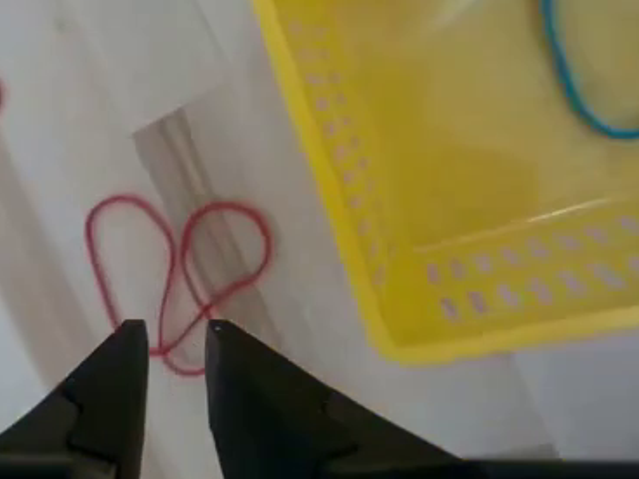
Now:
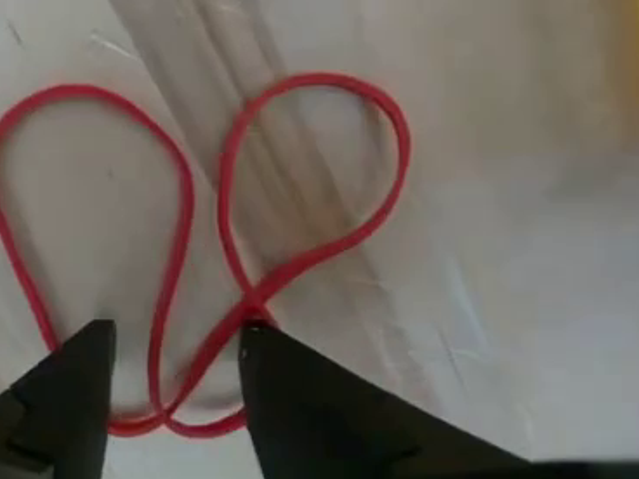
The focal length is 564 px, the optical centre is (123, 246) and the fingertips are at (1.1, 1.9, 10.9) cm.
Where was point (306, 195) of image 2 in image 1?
[228, 257]
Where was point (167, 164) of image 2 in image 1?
[163, 236]
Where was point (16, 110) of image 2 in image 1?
[101, 203]
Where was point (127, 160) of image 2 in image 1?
[146, 232]
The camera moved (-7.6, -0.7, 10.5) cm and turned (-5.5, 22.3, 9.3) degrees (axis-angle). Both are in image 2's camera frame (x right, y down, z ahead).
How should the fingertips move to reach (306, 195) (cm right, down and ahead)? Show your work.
In image 1: (228, 257)
Lens distortion: small
Without the rotation = (228, 257) rotated by (5.5, -22.3, -9.3) degrees = (2, 203)
Disparity in x = 2 - 306 = -304 px
Pixels from centre = 2 - 123 = -121 px
Depth = (focal length * move right - pixels from centre * move ahead) / disparity = (564 * (-7.6) - (-121) * 10.5) / (-304) = (-4286.4 - (-1270.5)) / (-304) = -3015.9 / (-304) = 9.9 cm
Right of the camera = (x - centre x) * depth / focal length = (306 - 123) * 9.9 / 564 = 3.2 cm
Down from the camera = (y - centre y) * depth / focal length = (195 - 246) * 9.9 / 564 = -0.9 cm
From the fingertips = (right, down, depth) - fingertips = (3.2, -0.9, 9.9) - (1.1, 1.9, 10.9) = (2.1, -2.8, -1.0) cm
Would closing now pinch that exact spot? no
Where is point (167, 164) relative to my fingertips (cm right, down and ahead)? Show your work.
In image 1: (163, 236)
Lens distortion: small
Without the rotation = (163, 236) rotated by (5.5, -22.3, -9.3) degrees = (-70, 191)
Disparity in x = -70 - 167 = -237 px
Pixels from centre = -70 - 123 = -193 px
Depth = (focal length * move right - pixels from centre * move ahead) / disparity = (564 * (-7.6) - (-193) * 10.5) / (-237) = (-4286.4 - (-2026.5)) / (-237) = -2259.9 / (-237) = 9.5 cm
Right of the camera = (x - centre x) * depth / focal length = (167 - 123) * 9.5 / 564 = 0.7 cm
Down from the camera = (y - centre y) * depth / focal length = (164 - 246) * 9.5 / 564 = -1.4 cm
From the fingertips = (right, down, depth) - fingertips = (0.7, -1.4, 9.5) - (1.1, 1.9, 10.9) = (-0.4, -3.3, -1.4) cm
Would closing now pinch that exact spot? no
